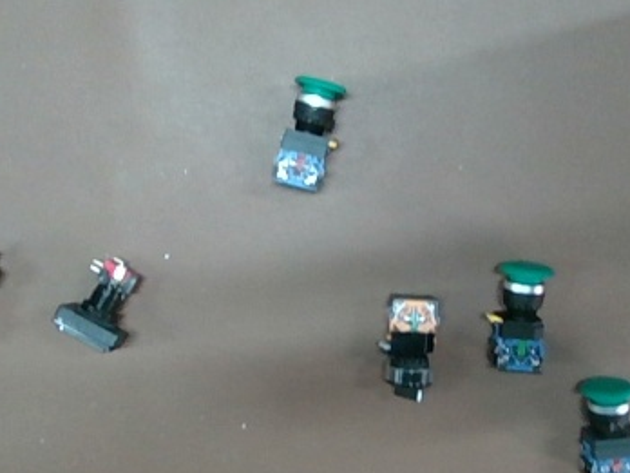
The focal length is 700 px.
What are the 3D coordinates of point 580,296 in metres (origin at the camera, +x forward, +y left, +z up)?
(0.534, -0.200, -0.046)

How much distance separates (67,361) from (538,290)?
1.192ft

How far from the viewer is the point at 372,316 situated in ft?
1.764

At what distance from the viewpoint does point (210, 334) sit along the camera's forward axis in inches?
21.29

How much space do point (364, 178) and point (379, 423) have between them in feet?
0.623

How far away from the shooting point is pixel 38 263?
538mm

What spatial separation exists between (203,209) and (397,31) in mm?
195

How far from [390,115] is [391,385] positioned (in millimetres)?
203

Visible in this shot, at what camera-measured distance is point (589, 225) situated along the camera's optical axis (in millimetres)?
530

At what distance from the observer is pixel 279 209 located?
533 millimetres

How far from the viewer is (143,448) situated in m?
0.549

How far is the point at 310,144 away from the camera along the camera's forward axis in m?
0.503

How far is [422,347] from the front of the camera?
51.6cm

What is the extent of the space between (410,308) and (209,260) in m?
0.156

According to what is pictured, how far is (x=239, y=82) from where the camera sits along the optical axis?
525 millimetres

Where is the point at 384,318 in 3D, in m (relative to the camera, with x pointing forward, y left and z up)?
(0.538, -0.053, -0.063)

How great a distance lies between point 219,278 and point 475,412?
8.79 inches

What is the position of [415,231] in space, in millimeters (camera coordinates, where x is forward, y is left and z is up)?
(532, -75, 4)
